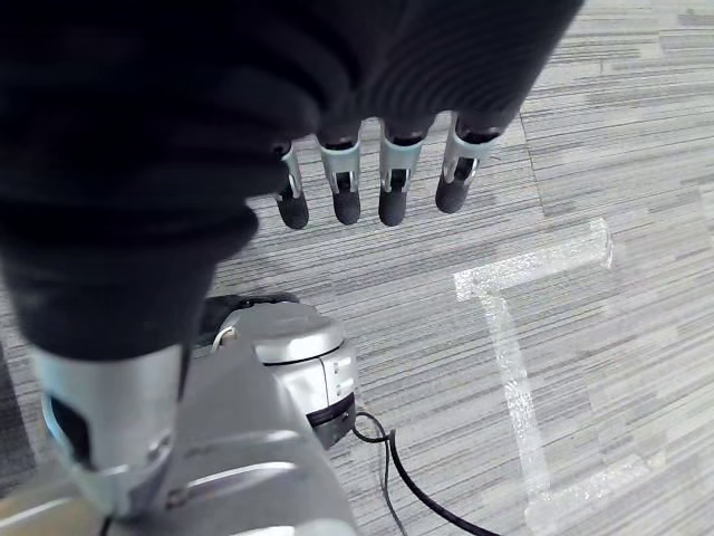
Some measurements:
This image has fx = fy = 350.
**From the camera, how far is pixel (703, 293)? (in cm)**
Roughly 82.5 centimetres from the viewpoint.

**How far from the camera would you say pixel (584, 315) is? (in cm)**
About 73.8 centimetres.

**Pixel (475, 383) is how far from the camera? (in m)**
0.670 metres from the camera.

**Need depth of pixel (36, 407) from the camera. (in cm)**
Around 47.9 centimetres.

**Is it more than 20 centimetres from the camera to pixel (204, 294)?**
No.

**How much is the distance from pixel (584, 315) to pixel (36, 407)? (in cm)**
About 96.4 centimetres.

